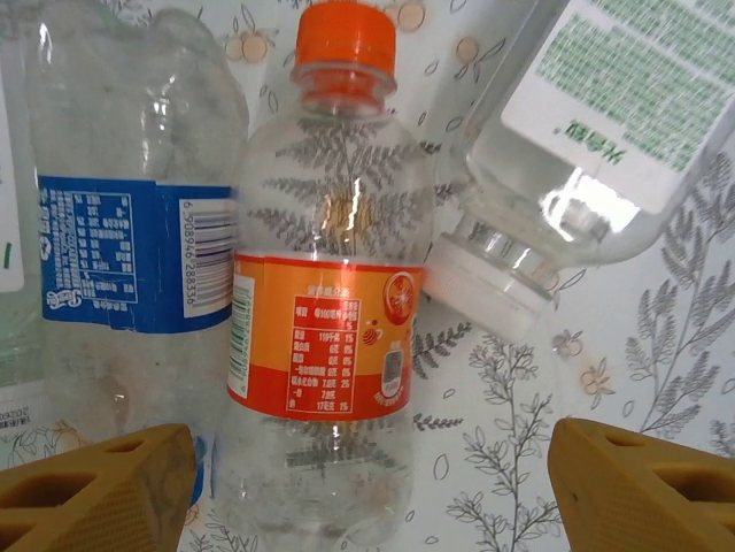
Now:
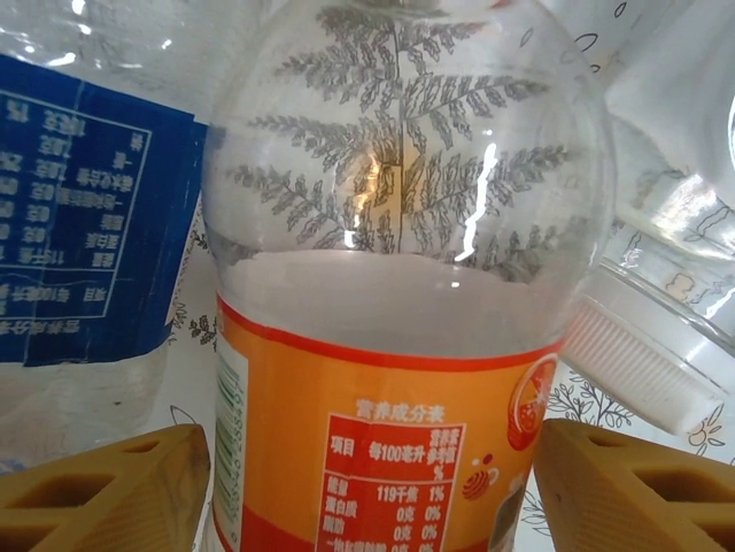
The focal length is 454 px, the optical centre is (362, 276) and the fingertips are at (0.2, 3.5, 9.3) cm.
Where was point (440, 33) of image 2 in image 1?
[368, 127]
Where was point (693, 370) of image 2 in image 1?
[508, 297]
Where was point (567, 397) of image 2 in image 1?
[484, 356]
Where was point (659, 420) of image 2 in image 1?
[499, 334]
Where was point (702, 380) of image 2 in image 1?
[516, 303]
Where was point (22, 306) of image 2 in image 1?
[101, 292]
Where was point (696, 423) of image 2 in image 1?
[522, 334]
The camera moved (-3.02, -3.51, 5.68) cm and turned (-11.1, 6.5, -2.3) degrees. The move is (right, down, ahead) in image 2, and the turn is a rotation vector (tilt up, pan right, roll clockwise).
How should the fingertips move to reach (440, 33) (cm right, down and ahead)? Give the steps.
Same point in image 1: (368, 127)
Lens distortion: small
With the camera's turn undone = (368, 127) rotated by (11.1, -6.5, 2.3) degrees = (323, 20)
Shift in x = 323 - 440 = -117 px
Pixels from centre = 323 - 362 = -39 px
Depth = (focal length × move right - pixels from centre × move ahead) / shift = (454 × (-3.02) - (-39) × 5.68) / (-117) = (-1371.08 - (-221.52)) / (-117) = -1149.56 / (-117) = 9.8 cm
Right of the camera = (x - centre x) × depth / focal length = (440 - 362) × 9.8 / 454 = 1.7 cm
Down from the camera = (y - centre y) × depth / focal length = (33 - 276) × 9.8 / 454 = -5.2 cm
Offset = (right, down, depth) - fingertips = (1.7, -5.2, 9.8) - (0.2, 3.5, 9.3) = (1.5, -8.7, 0.5) cm
Between the fingers? no
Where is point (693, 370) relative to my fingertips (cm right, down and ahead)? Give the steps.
Same point in image 1: (508, 297)
Lens distortion: small
With the camera's turn undone = (508, 297) rotated by (11.1, -6.5, 2.3) degrees = (455, 214)
Shift in x = 455 - 693 = -238 px
Pixels from centre = 455 - 362 = 93 px
Depth = (focal length × move right - pixels from centre × move ahead) / shift = (454 × (-3.02) - 93 × 5.68) / (-238) = (-1371.08 - 528.24) / (-238) = -1899.32 / (-238) = 8.0 cm
Right of the camera = (x - centre x) × depth / focal length = (693 - 362) × 8.0 / 454 = 5.8 cm
Down from the camera = (y - centre y) × depth / focal length = (370 - 276) × 8.0 / 454 = 1.7 cm
Offset = (right, down, depth) - fingertips = (5.8, 1.7, 8.0) - (0.2, 3.5, 9.3) = (5.6, -1.8, -1.3) cm
Between the fingers? no
